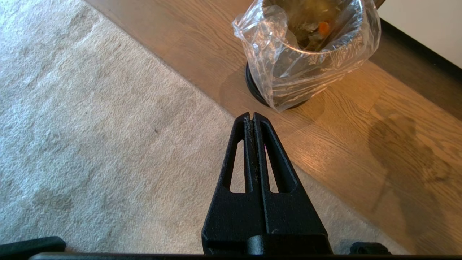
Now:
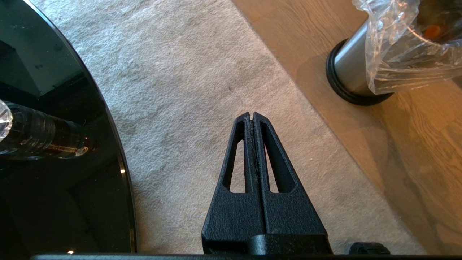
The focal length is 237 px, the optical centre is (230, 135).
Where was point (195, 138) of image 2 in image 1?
[135, 192]
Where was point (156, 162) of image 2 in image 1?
[101, 229]
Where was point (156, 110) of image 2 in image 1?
[87, 176]
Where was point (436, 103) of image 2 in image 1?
[359, 85]
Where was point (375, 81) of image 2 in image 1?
[275, 98]
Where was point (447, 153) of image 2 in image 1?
[380, 131]
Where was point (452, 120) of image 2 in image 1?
[376, 97]
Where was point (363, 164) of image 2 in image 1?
[306, 167]
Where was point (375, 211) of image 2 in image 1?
[329, 210]
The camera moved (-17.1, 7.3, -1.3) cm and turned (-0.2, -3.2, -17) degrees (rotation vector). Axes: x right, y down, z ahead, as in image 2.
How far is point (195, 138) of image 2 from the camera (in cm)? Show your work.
In image 1: (135, 192)
Lens distortion: small
With the camera's turn undone = (135, 192) rotated by (0.2, 3.2, 17) degrees = (138, 162)
Parallax in x = 138 − 195 = -57 px
Pixels from centre = 138 − 230 = -92 px
Depth = (focal length × move right − pixels from centre × move ahead) ÷ parallax = (237 × (-17.1) − (-92) × (-1.3)) ÷ (-57) = (-4052.7 − 119.6) ÷ (-57) = -4172.3 ÷ (-57) = 73.2 cm
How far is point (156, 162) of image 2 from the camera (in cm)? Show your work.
In image 1: (101, 229)
Lens distortion: small
With the camera's turn undone = (101, 229) rotated by (0.2, 3.2, 17) degrees = (97, 187)
Parallax in x = 97 − 156 = -59 px
Pixels from centre = 97 − 230 = -133 px
Depth = (focal length × move right − pixels from centre × move ahead) ÷ parallax = (237 × (-17.1) − (-133) × (-1.3)) ÷ (-59) = (-4052.7 − 172.9) ÷ (-59) = -4225.6 ÷ (-59) = 71.6 cm
